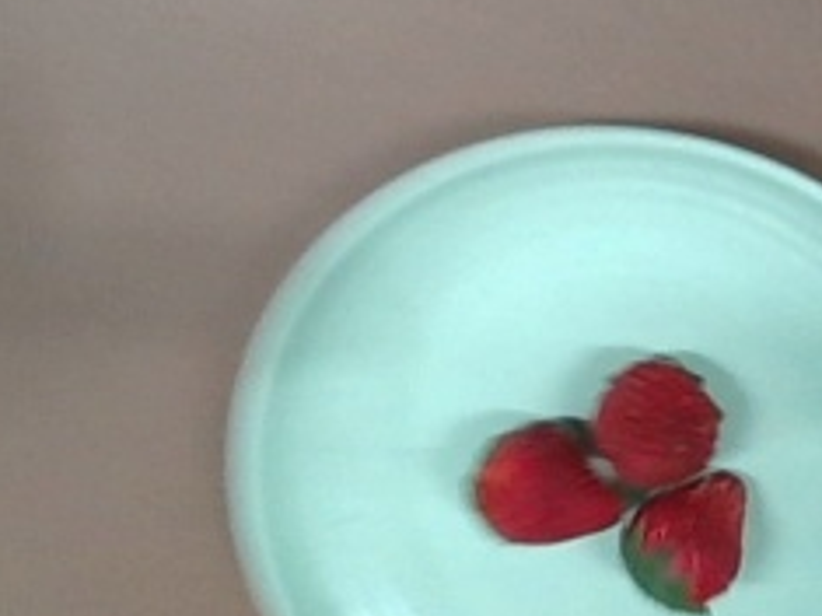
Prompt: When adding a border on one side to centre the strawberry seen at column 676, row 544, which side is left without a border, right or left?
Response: Left.

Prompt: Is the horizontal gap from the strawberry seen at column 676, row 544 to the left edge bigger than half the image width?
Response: Yes.

